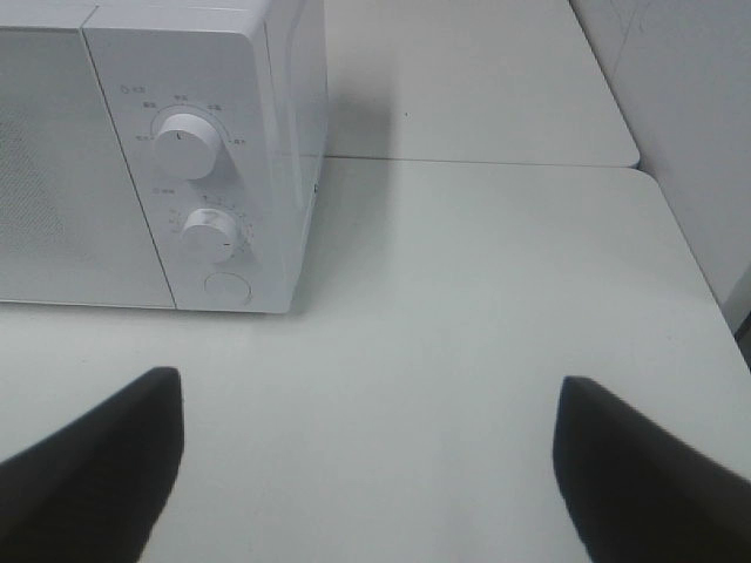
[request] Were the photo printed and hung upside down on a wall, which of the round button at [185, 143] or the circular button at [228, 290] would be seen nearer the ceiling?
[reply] The circular button.
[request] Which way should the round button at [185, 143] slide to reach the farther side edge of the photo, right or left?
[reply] Right.
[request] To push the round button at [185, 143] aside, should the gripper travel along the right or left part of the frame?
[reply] Left.
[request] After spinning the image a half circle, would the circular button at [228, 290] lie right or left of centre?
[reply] Right.
